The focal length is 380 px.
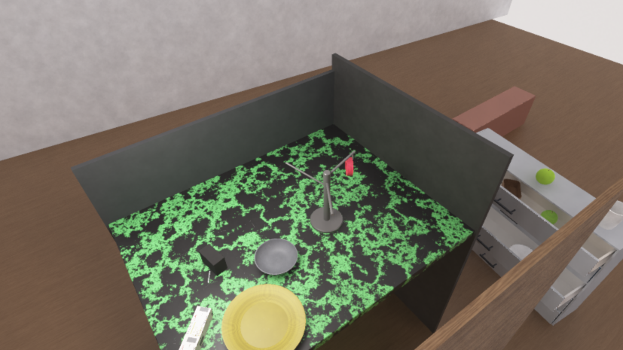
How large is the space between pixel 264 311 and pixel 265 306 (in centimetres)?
1.7

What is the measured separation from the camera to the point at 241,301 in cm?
117.2

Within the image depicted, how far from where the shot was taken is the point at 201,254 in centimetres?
124.8

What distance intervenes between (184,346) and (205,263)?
0.293 m

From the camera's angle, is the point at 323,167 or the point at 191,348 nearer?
the point at 191,348

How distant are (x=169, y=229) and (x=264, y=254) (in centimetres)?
38.5

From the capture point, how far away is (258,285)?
120.3cm

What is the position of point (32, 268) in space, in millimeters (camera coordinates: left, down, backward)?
(1648, 553, -2245)

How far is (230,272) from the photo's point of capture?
4.157 feet

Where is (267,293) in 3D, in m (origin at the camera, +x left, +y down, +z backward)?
(0.137, 0.370, -1.193)

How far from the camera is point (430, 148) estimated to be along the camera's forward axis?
138.7 centimetres

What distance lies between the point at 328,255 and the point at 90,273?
5.396 feet

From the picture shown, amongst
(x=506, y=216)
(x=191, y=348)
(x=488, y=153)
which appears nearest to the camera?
(x=191, y=348)

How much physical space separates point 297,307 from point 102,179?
79.6 cm

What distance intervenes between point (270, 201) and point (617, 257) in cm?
144.2

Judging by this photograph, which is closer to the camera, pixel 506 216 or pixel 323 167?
pixel 323 167

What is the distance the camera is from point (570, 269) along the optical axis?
1.712m

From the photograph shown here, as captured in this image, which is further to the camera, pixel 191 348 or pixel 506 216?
pixel 506 216

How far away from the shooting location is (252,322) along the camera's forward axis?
1.133m

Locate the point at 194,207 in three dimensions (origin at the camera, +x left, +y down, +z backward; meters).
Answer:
(0.454, 0.127, -1.485)

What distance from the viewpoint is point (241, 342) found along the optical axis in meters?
1.087

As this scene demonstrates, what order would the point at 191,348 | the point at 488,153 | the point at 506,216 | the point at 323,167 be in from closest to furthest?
the point at 191,348 < the point at 488,153 < the point at 323,167 < the point at 506,216

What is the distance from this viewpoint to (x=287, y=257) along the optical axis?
1299 mm
